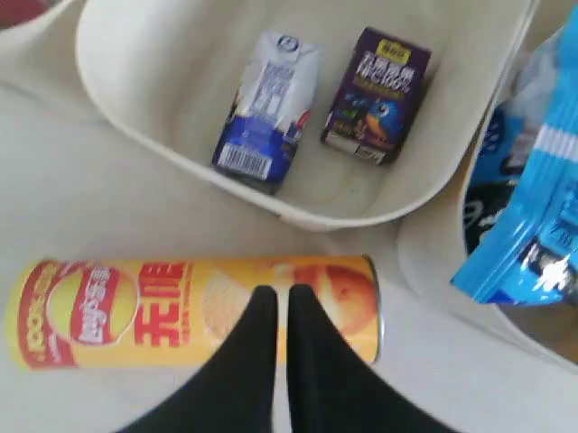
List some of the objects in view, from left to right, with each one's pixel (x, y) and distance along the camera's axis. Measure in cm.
1. white bin: [37, 56]; 21.8 cm
2. white bin: [166, 73]; 28.7 cm
3. dark purple juice carton: [375, 105]; 29.1 cm
4. white bin: [431, 241]; 22.9 cm
5. blue plastic package: [509, 139]; 18.9 cm
6. blue plastic package: [529, 256]; 15.9 cm

